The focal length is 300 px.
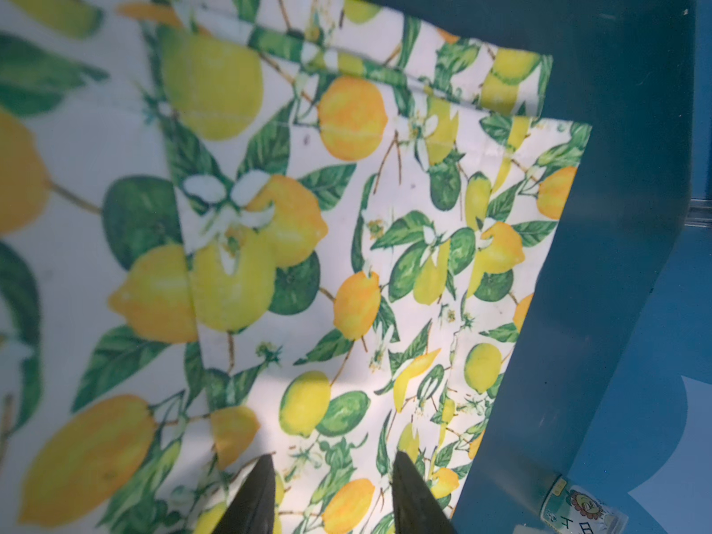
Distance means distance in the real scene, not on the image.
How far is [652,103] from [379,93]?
1.039 feet

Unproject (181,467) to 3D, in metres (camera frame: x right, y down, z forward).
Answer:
(-0.050, 0.054, 0.079)

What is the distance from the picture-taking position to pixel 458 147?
0.374 ft

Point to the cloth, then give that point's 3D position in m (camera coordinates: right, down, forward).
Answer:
(420, 277), at (0.025, 0.004, 0.119)

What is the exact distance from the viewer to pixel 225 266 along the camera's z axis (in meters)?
0.075

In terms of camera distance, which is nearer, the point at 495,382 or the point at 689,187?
the point at 495,382

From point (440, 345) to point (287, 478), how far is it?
8.3 cm

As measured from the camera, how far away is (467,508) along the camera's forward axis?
26.4 centimetres

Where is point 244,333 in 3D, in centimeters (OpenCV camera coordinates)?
(-3.3, 1.8, 8.3)

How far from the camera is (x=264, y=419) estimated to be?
93mm

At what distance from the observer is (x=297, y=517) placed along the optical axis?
11.1 centimetres

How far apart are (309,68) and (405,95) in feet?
0.108

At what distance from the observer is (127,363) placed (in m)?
0.067

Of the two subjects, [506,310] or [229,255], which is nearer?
[229,255]

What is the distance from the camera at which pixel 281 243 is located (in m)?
0.083

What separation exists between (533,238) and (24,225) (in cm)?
17.6

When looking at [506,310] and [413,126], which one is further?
[506,310]

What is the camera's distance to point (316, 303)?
9.4 centimetres
